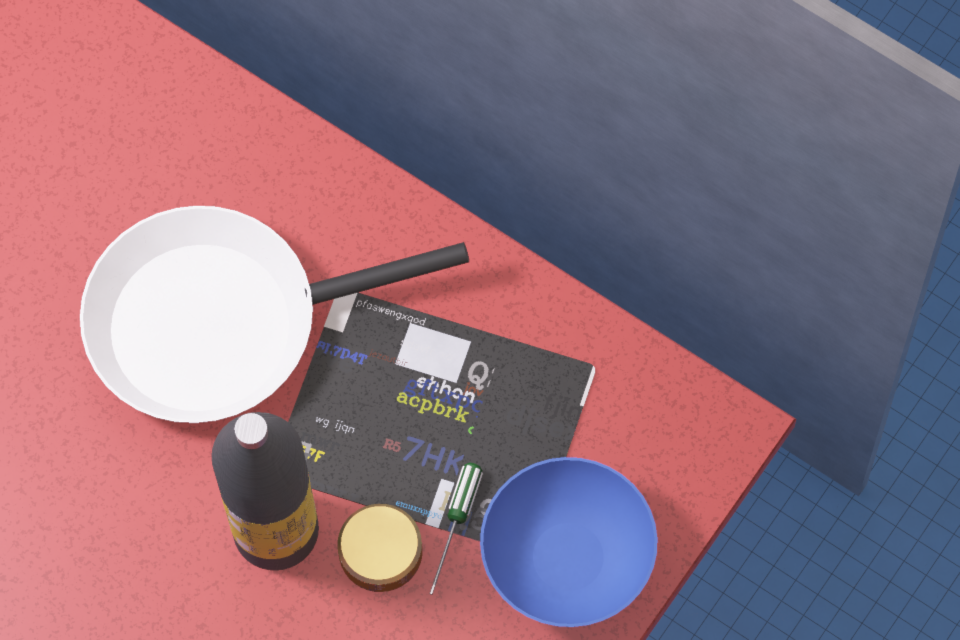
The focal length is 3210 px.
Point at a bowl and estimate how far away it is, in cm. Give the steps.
Location: (568, 542)
Edges: (480, 542), (656, 542)
Size in the image = 656 − 480 = 176 px
True size ≈ 17.6 cm
Depth = focal length × true size / size in the image = 3210 × 17.6 / 176 = 321.0 cm
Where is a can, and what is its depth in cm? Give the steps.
Location: (380, 547)
Edges: (380, 504), (380, 591)
Size in the image = 591 − 504 = 87 px
True size ≈ 8.9 cm
Depth = focal length × true size / size in the image = 3210 × 8.9 / 87 = 328.4 cm
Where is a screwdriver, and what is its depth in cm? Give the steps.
Location: (461, 504)
Edges: (431, 594), (474, 463)
Size in the image = √((474 − 431)² + (594 − 463)²) = 138 px
True size ≈ 14.2 cm
Depth = focal length × true size / size in the image = 3210 × 14.2 / 138 = 330.3 cm
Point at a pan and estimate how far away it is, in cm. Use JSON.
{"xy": [211, 310], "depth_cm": 336.0}
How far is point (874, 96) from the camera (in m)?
3.22
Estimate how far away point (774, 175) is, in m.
3.53
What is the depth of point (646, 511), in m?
3.22
